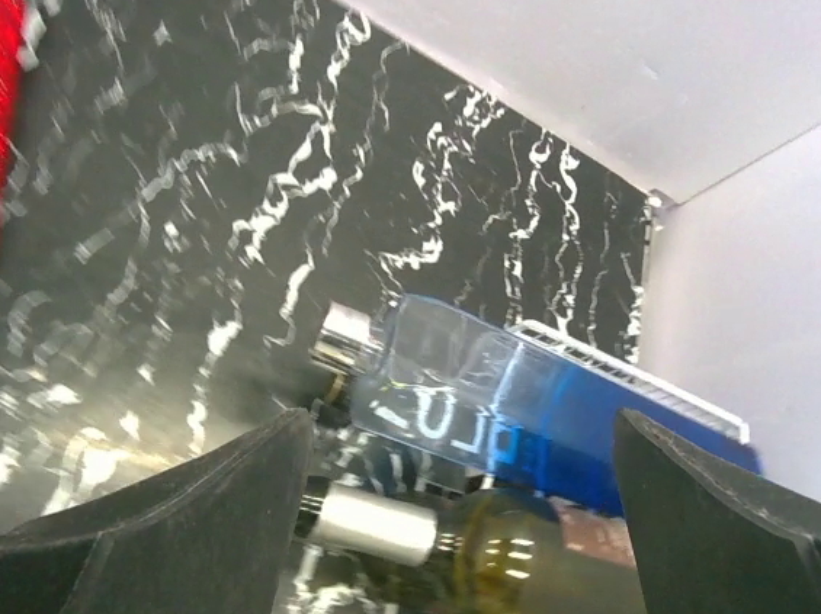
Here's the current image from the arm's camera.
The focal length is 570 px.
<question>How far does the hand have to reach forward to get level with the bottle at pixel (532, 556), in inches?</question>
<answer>0.9 inches.</answer>
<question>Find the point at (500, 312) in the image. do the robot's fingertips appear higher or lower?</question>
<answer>Lower.</answer>
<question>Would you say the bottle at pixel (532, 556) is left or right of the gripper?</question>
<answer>Right.</answer>
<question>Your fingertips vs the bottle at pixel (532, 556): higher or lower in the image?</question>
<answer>Higher.</answer>
